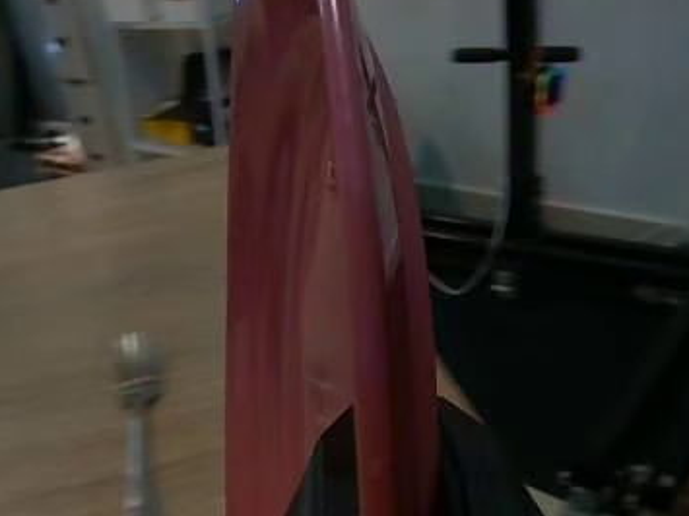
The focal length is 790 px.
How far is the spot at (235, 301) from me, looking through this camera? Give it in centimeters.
I'd say 20.0 centimeters.
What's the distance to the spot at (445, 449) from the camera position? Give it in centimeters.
It's roughly 8.5 centimeters from the lens.
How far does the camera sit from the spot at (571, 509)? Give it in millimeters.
The depth is 1038 millimeters.
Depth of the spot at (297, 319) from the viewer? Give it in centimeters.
It's about 16.1 centimeters away.
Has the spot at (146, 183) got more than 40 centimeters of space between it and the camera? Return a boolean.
True
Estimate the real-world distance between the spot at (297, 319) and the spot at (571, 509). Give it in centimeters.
Looks like 98.5 centimeters.
